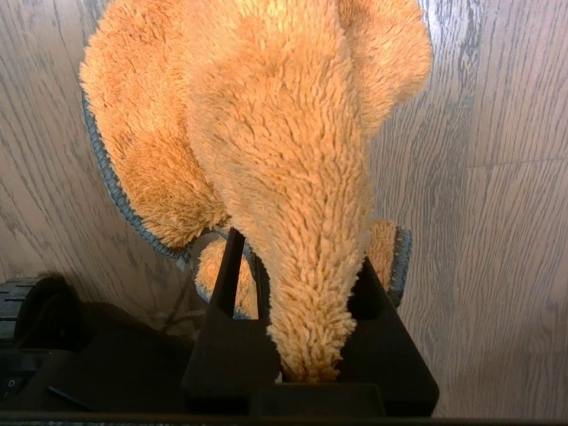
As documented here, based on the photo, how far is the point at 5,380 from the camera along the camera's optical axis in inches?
13.57

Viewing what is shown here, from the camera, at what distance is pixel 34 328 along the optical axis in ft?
1.417

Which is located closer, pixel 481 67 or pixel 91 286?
pixel 481 67

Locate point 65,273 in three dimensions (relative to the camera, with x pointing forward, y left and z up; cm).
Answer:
(51.8, 31.1, -8.7)

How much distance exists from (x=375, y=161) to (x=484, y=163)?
12.5 cm

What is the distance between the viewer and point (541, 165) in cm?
46.0

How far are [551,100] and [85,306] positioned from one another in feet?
2.096

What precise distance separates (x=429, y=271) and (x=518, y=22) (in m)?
0.295

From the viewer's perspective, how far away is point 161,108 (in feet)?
0.347

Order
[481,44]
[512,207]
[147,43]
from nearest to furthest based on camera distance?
[147,43] → [481,44] → [512,207]

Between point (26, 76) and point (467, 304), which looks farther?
point (467, 304)

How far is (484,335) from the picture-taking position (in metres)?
0.555

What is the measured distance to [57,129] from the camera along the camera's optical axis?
0.437m

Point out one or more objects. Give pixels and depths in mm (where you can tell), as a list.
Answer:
- cloth (261, 136)
- floor (527, 177): 464 mm

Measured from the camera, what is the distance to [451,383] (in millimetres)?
596

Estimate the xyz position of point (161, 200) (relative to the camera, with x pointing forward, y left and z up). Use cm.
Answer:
(11.0, 3.6, 0.4)

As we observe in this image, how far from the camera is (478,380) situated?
594mm

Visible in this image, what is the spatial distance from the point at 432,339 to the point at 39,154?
0.585m
